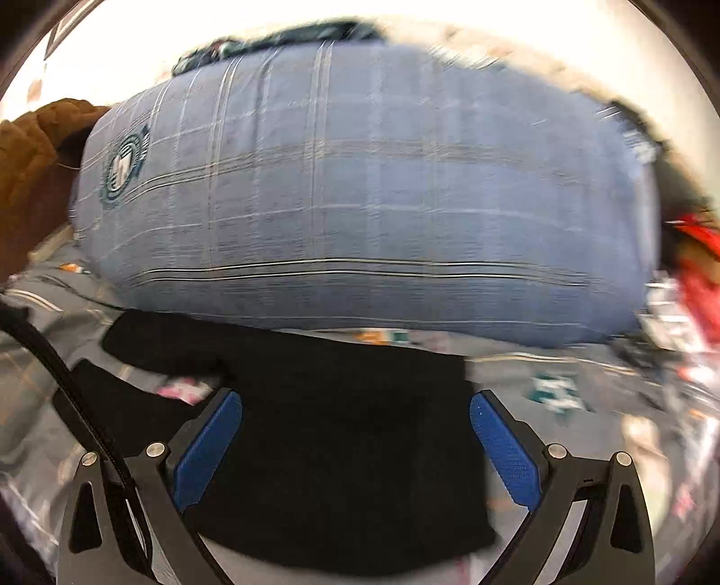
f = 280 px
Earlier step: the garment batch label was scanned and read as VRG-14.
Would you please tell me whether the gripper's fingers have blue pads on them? Yes, the gripper's fingers have blue pads.
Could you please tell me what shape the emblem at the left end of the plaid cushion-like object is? The emblem is roughly round.
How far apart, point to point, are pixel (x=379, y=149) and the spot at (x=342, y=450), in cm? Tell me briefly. It comes to 34.2 cm.
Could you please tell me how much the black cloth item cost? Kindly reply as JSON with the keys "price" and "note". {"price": null, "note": "The price can't be told from the photo."}
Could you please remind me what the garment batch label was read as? The garment batch label was read as VRG-14.
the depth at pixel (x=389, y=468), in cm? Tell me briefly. Looks like 21.1 cm.
